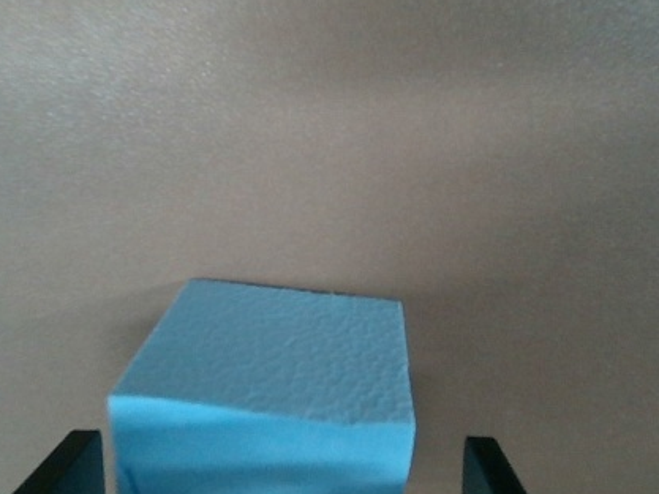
i need the depth for pixel (353,305)
I need it in metres. Answer in JSON.
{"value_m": 0.155}

I need the actual distance from pixel (51,117) to pixel (593,284), not the on-screen one. I need it in metres. Answer in JSON.
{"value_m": 0.145}

Which one is more in the foreground, pixel (109,335) or pixel (204,313)? Answer in JSON.
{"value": "pixel (204,313)"}

Estimate the distance that separates pixel (310,336) and pixel (203,272). I need it in metres. Answer in JSON.
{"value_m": 0.041}

